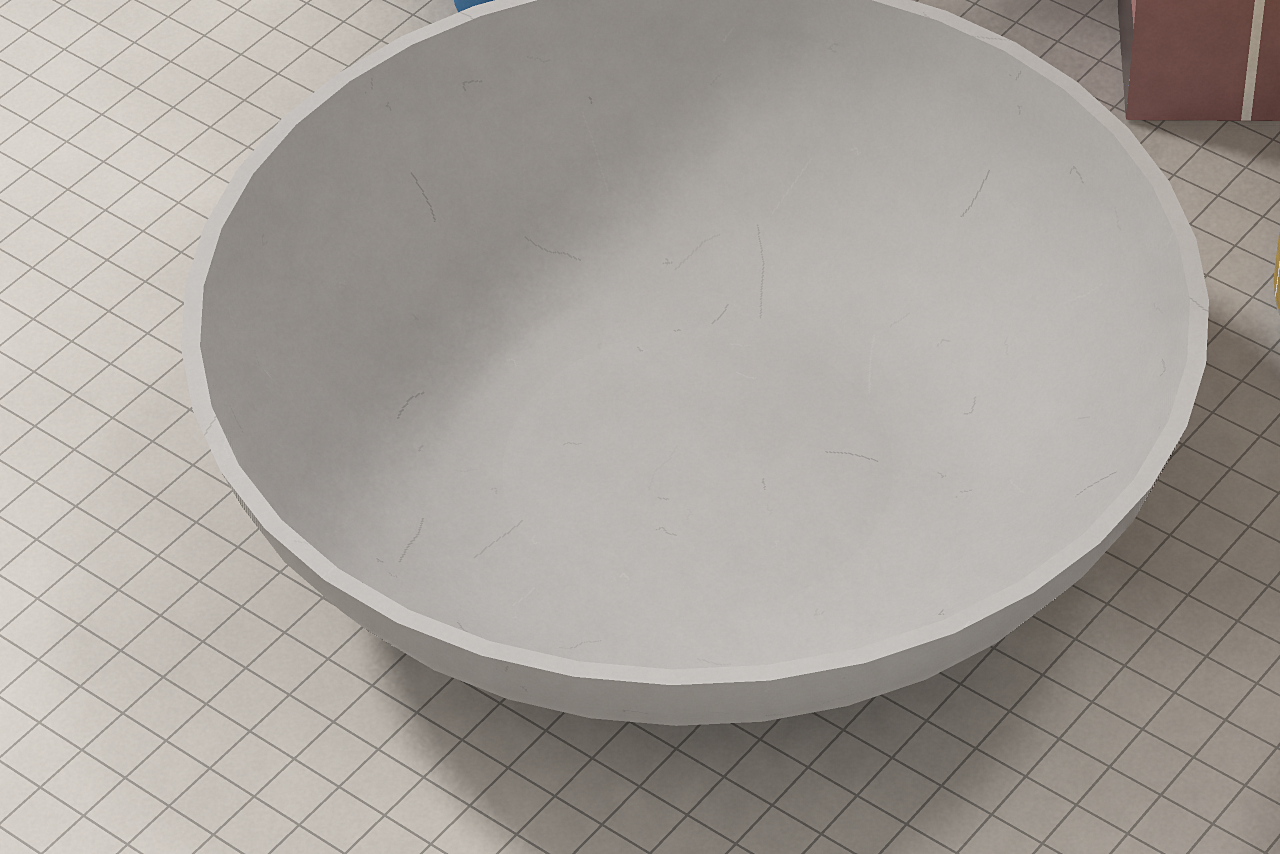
* **depth to the bowl located at (695,347):** 65.3 centimetres
* **spatial distance the spot at pixel (375,5) to the bowl located at (695,347):** 11.6 centimetres
* **camera depth of the spot at pixel (993,547):** 61.0 centimetres
* **closer one (the spot at pixel (458,615), the spot at pixel (375,5)):** the spot at pixel (458,615)
* **distance between the spot at pixel (877,853) and the spot at pixel (458,615):** 7.8 centimetres
* **the spot at pixel (367,141) z distance from camera:** 64.9 centimetres
